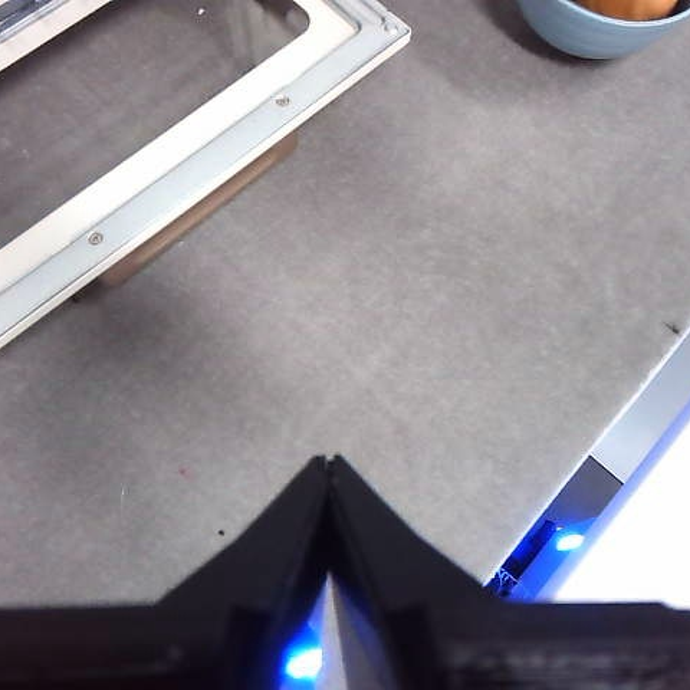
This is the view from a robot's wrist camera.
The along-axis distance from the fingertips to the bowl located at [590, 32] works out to 30.7 cm.
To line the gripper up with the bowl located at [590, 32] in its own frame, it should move 14.8 cm to the right and 10.8 cm up.
